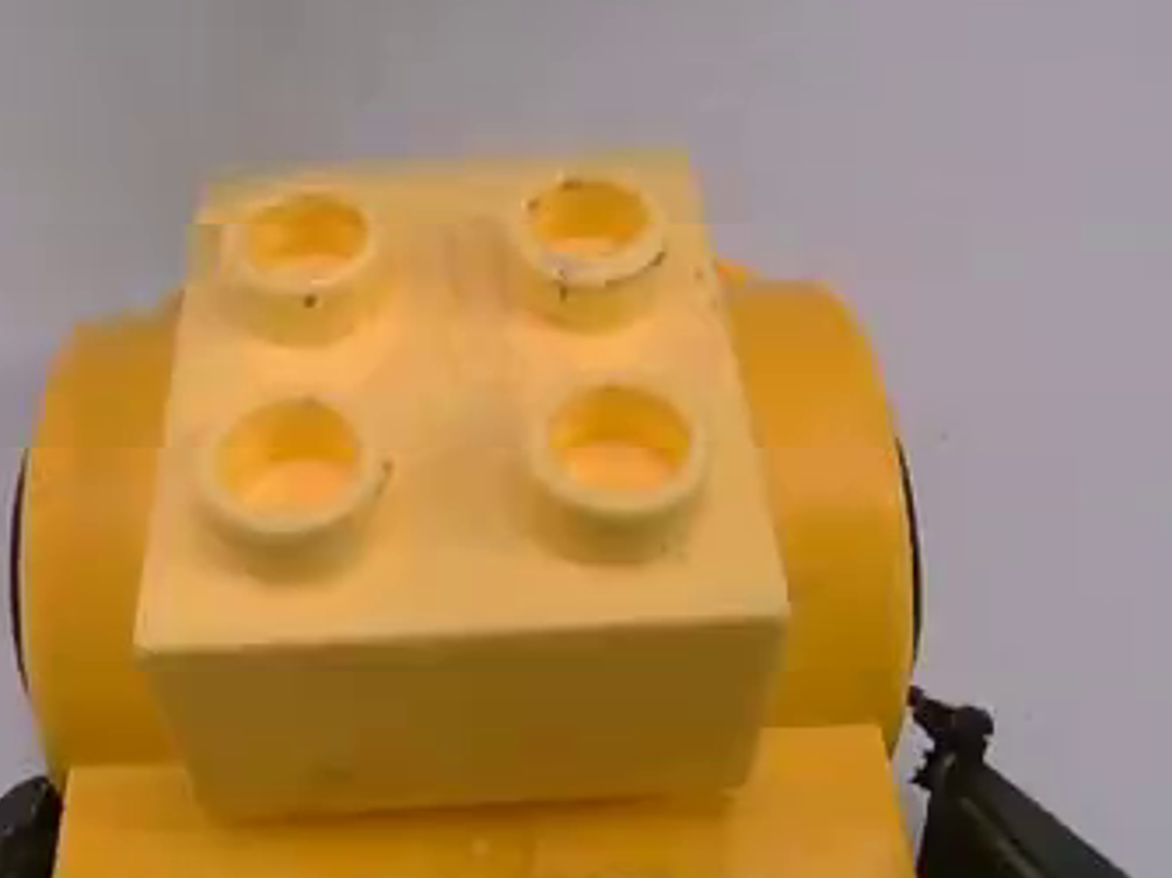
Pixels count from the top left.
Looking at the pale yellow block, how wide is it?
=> 3.1 centimetres
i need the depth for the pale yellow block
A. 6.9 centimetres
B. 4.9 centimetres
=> A
